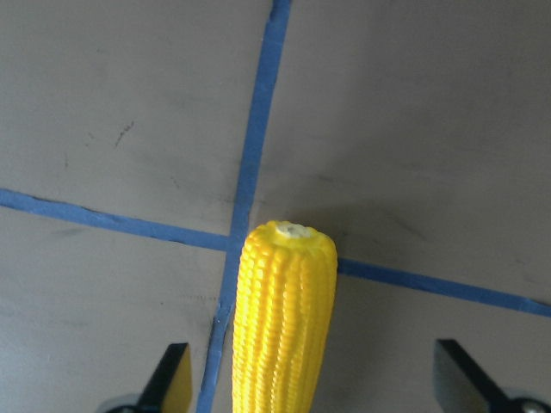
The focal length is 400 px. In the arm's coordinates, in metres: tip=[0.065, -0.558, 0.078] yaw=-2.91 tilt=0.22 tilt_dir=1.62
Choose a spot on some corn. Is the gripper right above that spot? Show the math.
Corn: at (287, 268)
Where the gripper would land: (306, 302)
Error right in the picture ≈ -0.008 m
Error up in the picture ≈ 0.017 m
Picture right, in the arm's axes = (cos(yaw), sin(yaw)) = (cos(-2.91), sin(-2.91)) = (-0.973, -0.230)
Picture up, in the arm's axes = (-sin(yaw), cos(yaw)) = (0.230, -0.973)
Move = error right · picture right + error up · picture up = -0.008 · (-0.973, -0.230) + 0.017 · (0.230, -0.973) = (0.012, -0.015) m
Goal = tip + move = (0.065, -0.558) + (0.012, -0.015) = (0.077, -0.573) m
Length of the move = √(0.012² + (-0.015)²) = 0.019 m
Lined up (within 0.02 m)? 0.019 < 0.02, so yes
